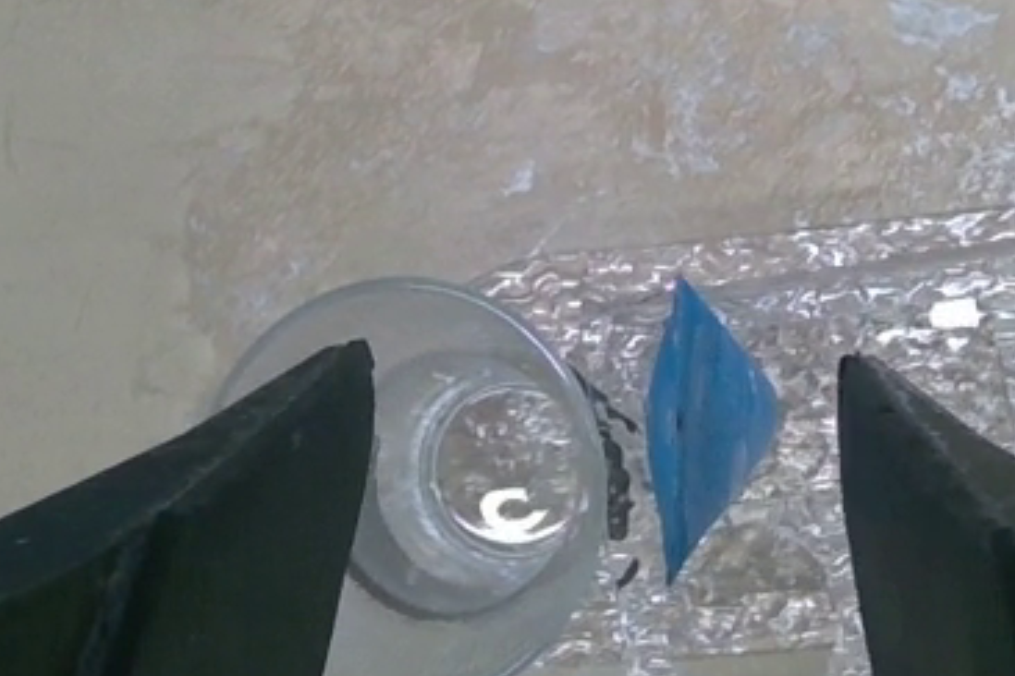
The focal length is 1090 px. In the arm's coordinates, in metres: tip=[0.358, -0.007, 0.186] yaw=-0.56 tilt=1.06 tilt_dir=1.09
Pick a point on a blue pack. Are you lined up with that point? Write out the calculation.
Blue pack: at (714, 405)
Going straight down, the gripper lands at: (704, 409)
Error right in the picture ≈ 0.012 m
Error up in the picture ≈ -0.003 m
Picture right, in the arm's axes = (cos(yaw), sin(yaw)) = (cos(-0.56), sin(-0.56)) = (0.847, -0.531)
Picture up, in the arm's axes = (-sin(yaw), cos(yaw)) = (0.531, 0.847)
Move = error right · picture right + error up · picture up = 0.012 · (0.847, -0.531) + (-0.003) · (0.531, 0.847) = (0.009, -0.009) m
Target = tip + move = (0.358, -0.007) + (0.009, -0.009) = (0.367, -0.016) m
Length of the move = √(0.009² + (-0.009)²) = 0.013 m
Lined up (within 0.02 m)? 0.013 < 0.02, so yes
